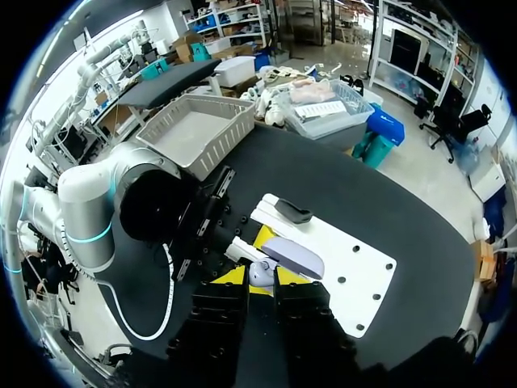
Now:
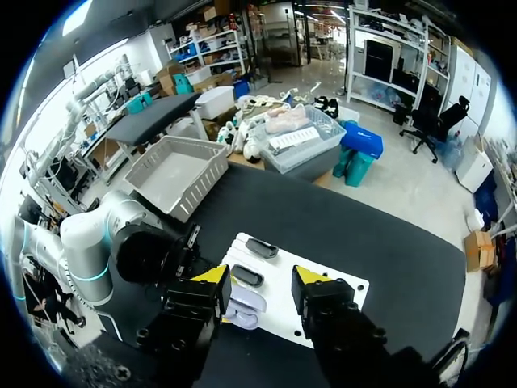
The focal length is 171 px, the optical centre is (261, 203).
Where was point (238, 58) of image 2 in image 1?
[260, 31]
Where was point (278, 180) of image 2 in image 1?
[308, 144]
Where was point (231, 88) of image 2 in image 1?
[252, 58]
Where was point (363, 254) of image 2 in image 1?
[393, 231]
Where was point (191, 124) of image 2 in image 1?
[208, 91]
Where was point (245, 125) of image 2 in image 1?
[268, 93]
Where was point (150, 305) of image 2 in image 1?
[159, 271]
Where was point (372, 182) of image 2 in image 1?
[389, 169]
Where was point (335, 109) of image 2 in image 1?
[360, 89]
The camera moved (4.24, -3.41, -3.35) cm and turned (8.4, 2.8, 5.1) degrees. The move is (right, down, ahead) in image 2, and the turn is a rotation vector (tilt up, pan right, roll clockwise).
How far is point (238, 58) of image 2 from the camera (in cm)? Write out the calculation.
Match in image 1: (260, 31)
Lens distortion: too large to triangulate
Depth by eye ≈ 241.9 cm
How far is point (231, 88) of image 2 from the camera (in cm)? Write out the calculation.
Match in image 1: (252, 58)
Lens distortion: too large to triangulate
Depth by eye ≈ 145.2 cm
